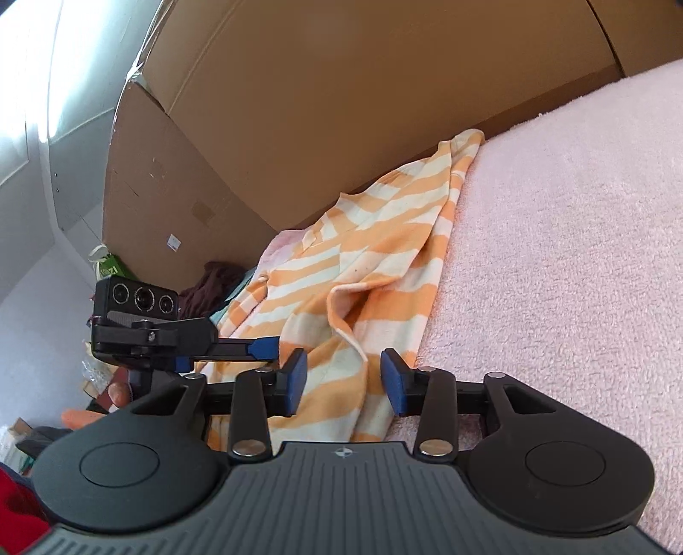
the point at (123, 361) observed depth - 18.9 centimeters
depth at the point at (427, 295) - 18.1 centimeters
the point at (123, 361) to the point at (281, 54) dist - 41.2 centimeters
nearer the camera, the point at (474, 243) or the point at (281, 54) - The point at (474, 243)
dist the point at (474, 243) to the point at (79, 357) - 261.0 centimeters
the point at (472, 41) → the point at (210, 52) length - 38.1 centimeters
farther item, the point at (79, 357) vs the point at (210, 52) - The point at (79, 357)
the point at (472, 41) depth (from camera) - 27.0 centimeters
